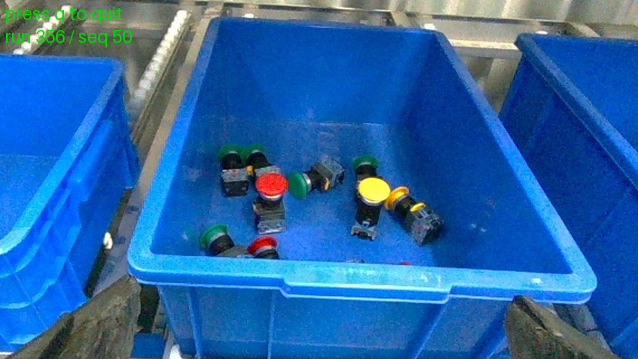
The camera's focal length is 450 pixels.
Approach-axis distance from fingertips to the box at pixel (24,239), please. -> 217 millimetres
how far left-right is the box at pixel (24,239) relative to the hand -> 214 millimetres to the left
